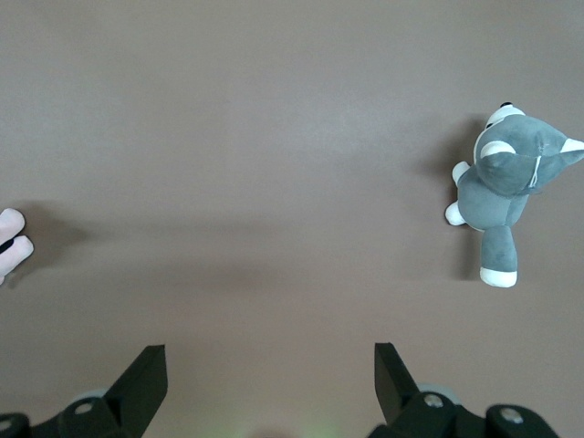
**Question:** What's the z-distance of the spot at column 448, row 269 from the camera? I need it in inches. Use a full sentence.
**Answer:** The spot at column 448, row 269 has a depth from the camera of 25.4 inches.

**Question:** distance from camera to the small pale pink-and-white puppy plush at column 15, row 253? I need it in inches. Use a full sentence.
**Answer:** The small pale pink-and-white puppy plush at column 15, row 253 is at a depth of 23.8 inches.

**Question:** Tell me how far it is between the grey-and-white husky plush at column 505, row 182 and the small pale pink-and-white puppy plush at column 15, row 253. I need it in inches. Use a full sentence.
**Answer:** A straight line from the grey-and-white husky plush at column 505, row 182 to the small pale pink-and-white puppy plush at column 15, row 253 would be 31.2 inches long.

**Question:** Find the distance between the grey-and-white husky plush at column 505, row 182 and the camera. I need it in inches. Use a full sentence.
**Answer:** The grey-and-white husky plush at column 505, row 182 is at a depth of 19.3 inches.

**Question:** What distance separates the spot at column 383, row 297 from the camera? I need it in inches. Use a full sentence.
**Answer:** The depth of the spot at column 383, row 297 is 25.7 inches.

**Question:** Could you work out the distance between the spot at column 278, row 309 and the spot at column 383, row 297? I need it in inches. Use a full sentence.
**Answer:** The distance separating the spot at column 278, row 309 and the spot at column 383, row 297 is roughly 7.7 inches.

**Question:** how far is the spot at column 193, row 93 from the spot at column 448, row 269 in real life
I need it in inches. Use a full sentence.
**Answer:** From the spot at column 448, row 269 to the spot at column 193, row 93 it is 21.6 inches.

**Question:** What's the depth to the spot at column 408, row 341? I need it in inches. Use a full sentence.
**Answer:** As far as I can tell, the spot at column 408, row 341 is 26.3 inches from the camera.

